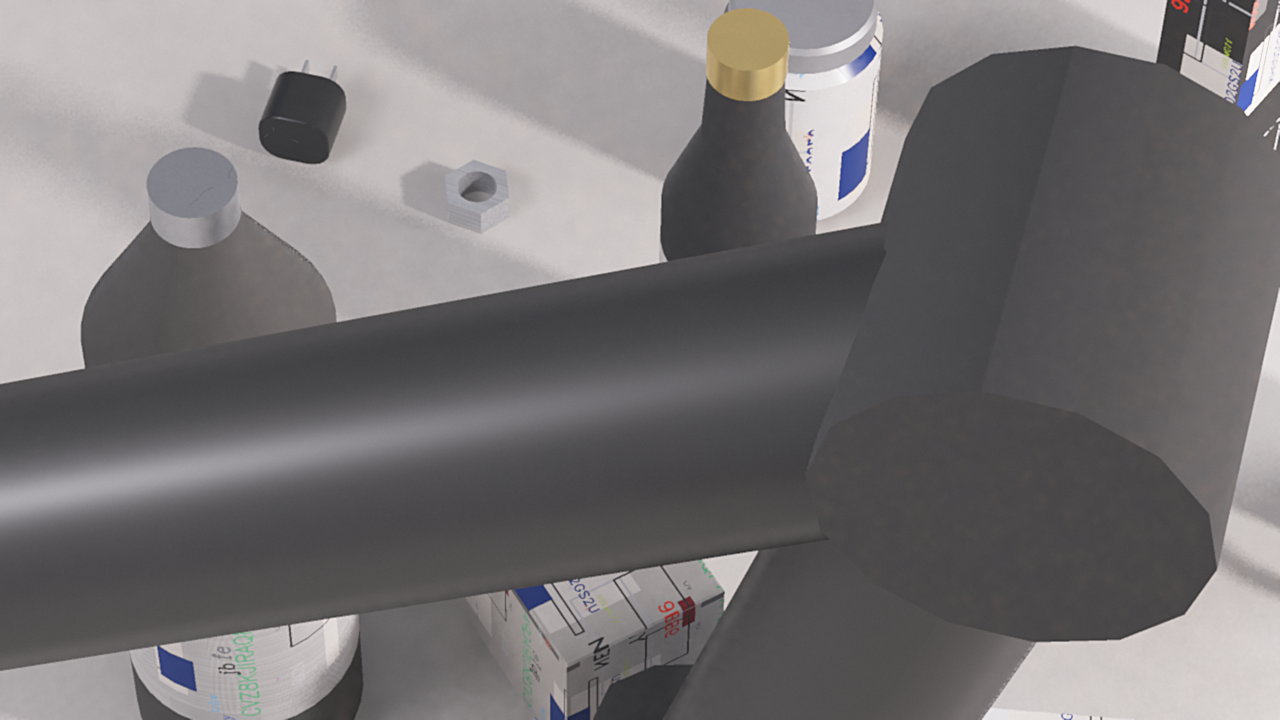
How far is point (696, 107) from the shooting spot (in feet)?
5.899

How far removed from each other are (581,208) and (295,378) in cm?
62.1

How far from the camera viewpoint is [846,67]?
168.7 cm

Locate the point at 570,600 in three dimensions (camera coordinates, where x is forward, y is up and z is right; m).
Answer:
(1.560, -0.090, -0.026)

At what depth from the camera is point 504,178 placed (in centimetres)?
175.6

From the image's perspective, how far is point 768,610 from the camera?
1.216 metres

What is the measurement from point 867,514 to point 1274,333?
26.28 inches

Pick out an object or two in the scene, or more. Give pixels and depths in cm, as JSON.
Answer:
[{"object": "nut", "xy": [477, 182], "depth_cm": 176.4}]

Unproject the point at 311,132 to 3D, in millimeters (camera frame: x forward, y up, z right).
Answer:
(1758, 96, -138)

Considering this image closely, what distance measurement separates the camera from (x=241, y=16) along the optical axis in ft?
5.988

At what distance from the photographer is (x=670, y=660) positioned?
5.190 feet

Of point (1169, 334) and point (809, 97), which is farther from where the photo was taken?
point (809, 97)

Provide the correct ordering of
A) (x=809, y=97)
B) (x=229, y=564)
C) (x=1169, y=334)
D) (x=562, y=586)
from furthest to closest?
1. (x=809, y=97)
2. (x=562, y=586)
3. (x=229, y=564)
4. (x=1169, y=334)

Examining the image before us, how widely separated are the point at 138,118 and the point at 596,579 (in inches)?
13.89

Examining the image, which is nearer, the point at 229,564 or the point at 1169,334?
the point at 1169,334

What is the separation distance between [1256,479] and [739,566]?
214 mm

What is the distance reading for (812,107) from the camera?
66.65 inches

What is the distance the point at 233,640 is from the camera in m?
1.515
